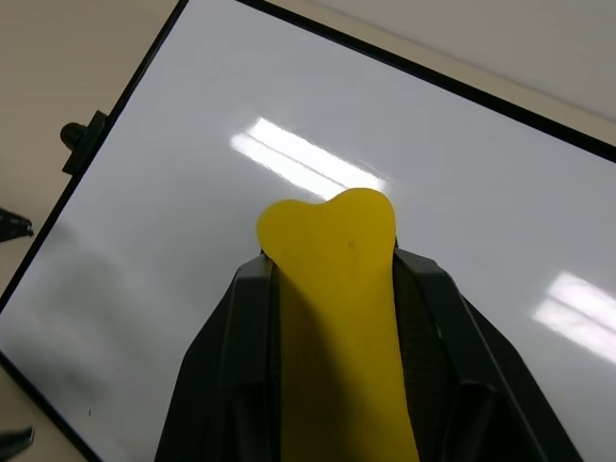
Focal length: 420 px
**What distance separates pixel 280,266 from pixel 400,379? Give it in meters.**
Approximately 0.034m.

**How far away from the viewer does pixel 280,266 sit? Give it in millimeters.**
Approximately 93mm.

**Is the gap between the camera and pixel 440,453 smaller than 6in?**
Yes.

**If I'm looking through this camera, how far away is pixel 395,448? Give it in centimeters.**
Approximately 8.3cm.

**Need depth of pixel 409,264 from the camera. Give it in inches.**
Approximately 3.4in.

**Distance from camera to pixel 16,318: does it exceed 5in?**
Yes.

